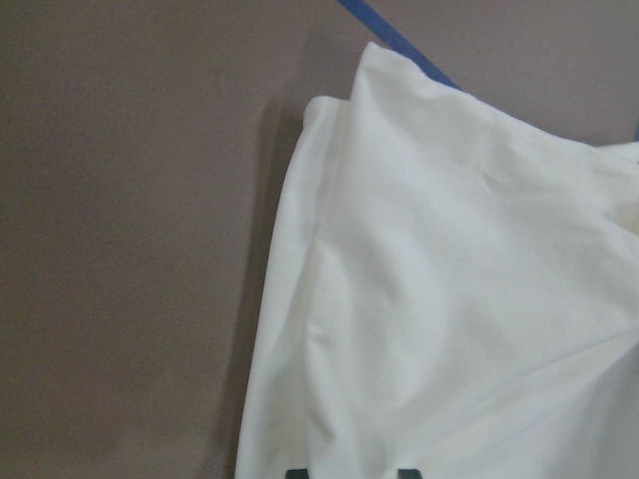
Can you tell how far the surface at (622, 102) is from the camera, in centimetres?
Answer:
Somewhere near 30.2 centimetres.
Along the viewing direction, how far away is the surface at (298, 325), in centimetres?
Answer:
Looks like 18.6 centimetres.
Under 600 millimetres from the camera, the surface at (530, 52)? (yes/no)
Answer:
Yes.
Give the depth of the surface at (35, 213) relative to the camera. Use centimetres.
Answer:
That's 15.2 centimetres.
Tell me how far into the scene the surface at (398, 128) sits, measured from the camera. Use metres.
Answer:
The surface at (398, 128) sits about 0.216 metres away.
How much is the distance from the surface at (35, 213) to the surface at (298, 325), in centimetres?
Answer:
Around 9.9 centimetres, point to point.
